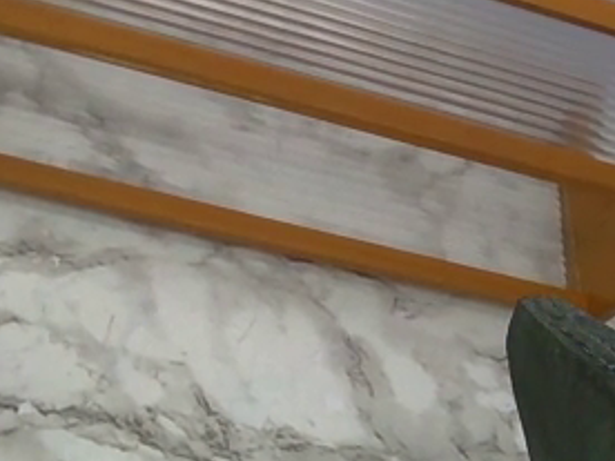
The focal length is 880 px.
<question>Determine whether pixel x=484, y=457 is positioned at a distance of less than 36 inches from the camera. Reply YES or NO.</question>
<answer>YES.</answer>
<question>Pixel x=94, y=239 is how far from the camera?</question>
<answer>About 21.1 inches.</answer>
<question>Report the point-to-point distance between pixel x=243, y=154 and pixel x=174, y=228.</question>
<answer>About 3.1 inches.</answer>
